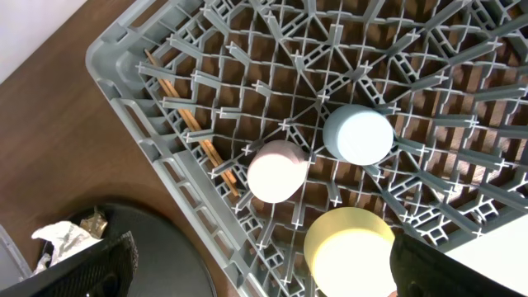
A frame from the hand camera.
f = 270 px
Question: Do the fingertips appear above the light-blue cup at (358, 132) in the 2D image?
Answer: no

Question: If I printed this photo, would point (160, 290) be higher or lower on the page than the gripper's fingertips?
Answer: lower

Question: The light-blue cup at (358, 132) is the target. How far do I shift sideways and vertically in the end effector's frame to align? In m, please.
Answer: right by 0.099 / down by 0.029

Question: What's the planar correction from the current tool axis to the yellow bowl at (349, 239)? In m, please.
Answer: right by 0.099 / down by 0.151

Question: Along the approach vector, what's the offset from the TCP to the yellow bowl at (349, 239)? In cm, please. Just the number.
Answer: 16.3

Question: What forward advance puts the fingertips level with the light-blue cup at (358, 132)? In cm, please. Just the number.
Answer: 18.7

